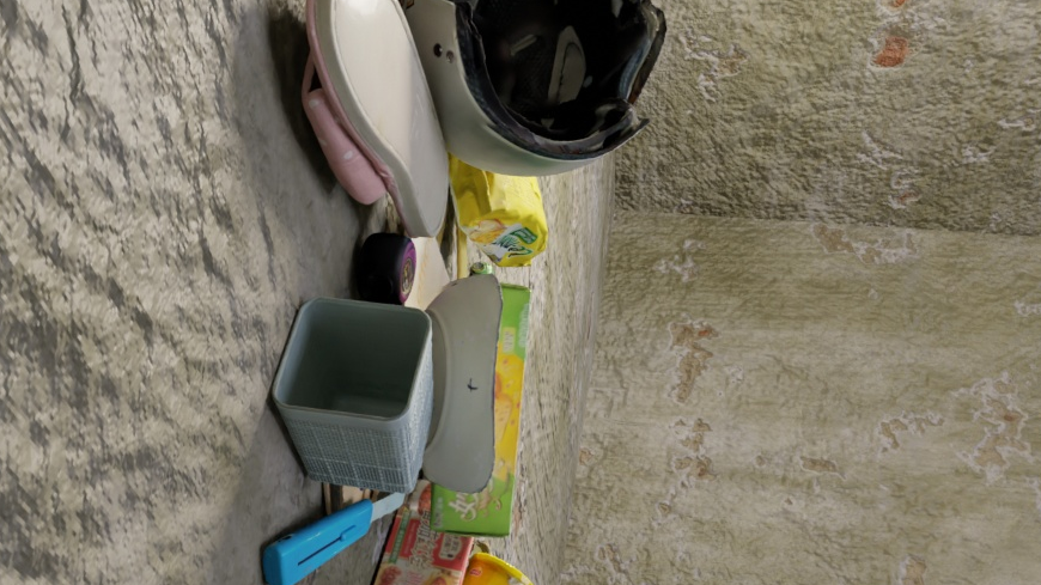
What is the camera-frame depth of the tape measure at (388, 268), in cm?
85.3
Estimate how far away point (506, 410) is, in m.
0.93
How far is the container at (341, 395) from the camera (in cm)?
74.5
